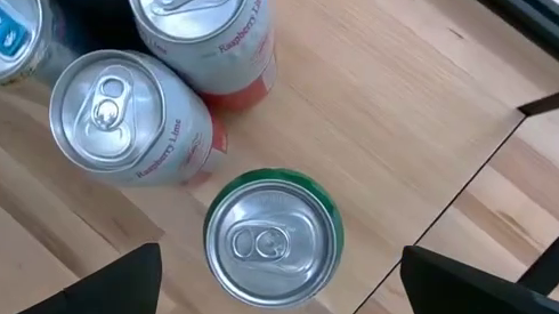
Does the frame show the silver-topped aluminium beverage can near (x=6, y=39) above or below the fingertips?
Above.
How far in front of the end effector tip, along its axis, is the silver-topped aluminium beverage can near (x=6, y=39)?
7.2 centimetres.
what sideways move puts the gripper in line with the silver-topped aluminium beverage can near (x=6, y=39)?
11.7 centimetres to the left.
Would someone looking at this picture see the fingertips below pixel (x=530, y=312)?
No.
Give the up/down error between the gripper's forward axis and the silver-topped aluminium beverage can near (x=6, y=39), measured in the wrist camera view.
6.3 centimetres up.
